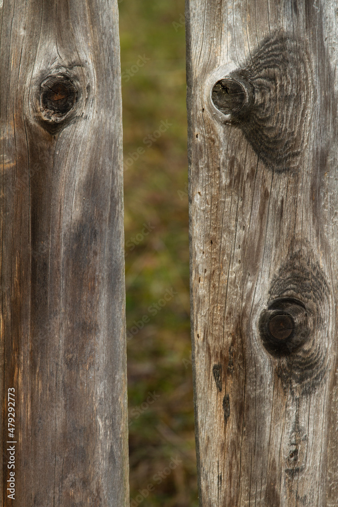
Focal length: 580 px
I'm curious how wide the wood knot located at <298, 323> is. Report lengths in meters. Leave out the unit. Answer: 0.054
Determine the length of the wood knot located at <298, 323>. Report lengths in meters. Leave out the unit. Answer: 0.103
Planning a pinch grasp on the round knot hole located at <58, 95>: how wide is it (meters)? Leave out the unit. Answer: 0.026
I want to know how far the round knot hole located at <58, 95> is from the camera. Report lengths in meters. Leave out the unit. Answer: 0.415
Give me the direct distance from the round knot hole located at <58, 95> to the wood knot located at <298, 323>. Report lengths in meters. Leave out the unit. Answer: 0.242
